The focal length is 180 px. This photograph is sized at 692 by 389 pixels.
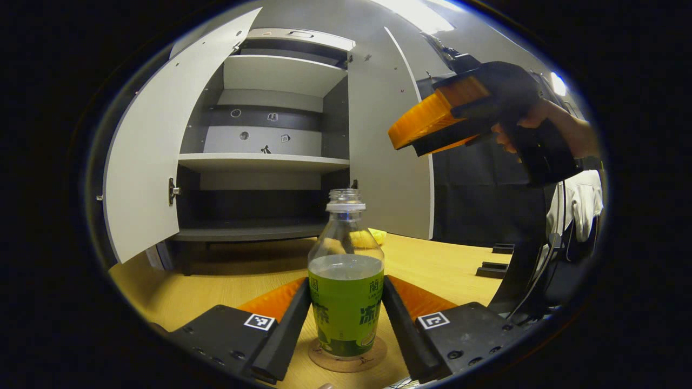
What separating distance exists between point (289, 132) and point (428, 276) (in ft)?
2.48

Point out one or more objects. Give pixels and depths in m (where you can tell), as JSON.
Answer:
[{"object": "wooden worktop", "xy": [227, 281], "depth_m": 0.303}, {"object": "coaster", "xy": [347, 362]}]

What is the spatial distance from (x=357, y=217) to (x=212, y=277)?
44.8cm

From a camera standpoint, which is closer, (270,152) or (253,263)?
(253,263)

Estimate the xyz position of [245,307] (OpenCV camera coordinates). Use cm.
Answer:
(-6.5, 8.1, 7.5)

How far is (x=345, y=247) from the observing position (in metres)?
0.11

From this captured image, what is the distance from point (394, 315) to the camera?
8.5 centimetres

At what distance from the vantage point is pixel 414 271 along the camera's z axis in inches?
15.17

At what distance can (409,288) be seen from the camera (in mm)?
111

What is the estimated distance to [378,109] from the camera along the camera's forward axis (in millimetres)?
374

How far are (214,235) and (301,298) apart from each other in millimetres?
336

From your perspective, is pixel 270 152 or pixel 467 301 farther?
pixel 270 152

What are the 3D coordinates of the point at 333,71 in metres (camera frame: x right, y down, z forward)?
(-0.050, -0.565, 0.512)

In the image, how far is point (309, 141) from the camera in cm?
70.9

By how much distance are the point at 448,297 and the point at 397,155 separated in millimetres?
351

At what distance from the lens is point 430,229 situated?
0.28m

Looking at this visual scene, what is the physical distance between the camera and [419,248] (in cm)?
55.4

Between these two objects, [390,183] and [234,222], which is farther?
[234,222]
